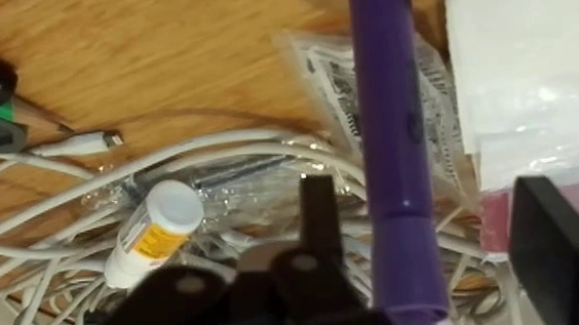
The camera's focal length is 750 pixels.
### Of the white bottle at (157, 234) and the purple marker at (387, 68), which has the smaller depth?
the purple marker

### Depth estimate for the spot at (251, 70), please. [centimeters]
27.8 cm

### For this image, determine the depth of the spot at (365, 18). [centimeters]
20.0 cm

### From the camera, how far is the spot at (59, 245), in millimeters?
348 mm

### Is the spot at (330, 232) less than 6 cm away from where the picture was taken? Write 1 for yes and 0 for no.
0

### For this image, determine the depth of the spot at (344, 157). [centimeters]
30.3 cm

